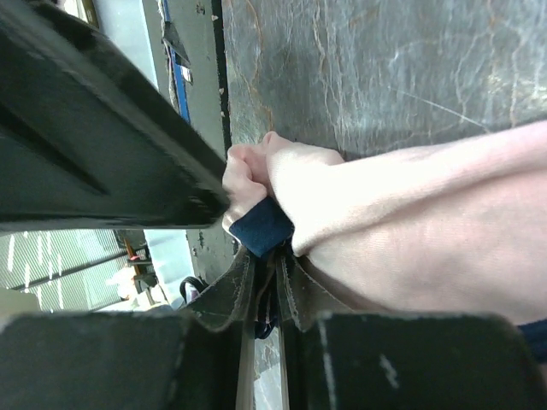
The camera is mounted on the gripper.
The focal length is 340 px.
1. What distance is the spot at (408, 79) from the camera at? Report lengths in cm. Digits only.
7.4
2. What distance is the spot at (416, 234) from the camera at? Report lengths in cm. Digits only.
7.6
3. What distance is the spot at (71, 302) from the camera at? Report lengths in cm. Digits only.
320.1
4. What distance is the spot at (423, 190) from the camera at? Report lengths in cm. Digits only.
6.9
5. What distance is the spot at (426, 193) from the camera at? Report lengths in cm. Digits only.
6.9
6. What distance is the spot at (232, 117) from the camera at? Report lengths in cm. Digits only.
16.6
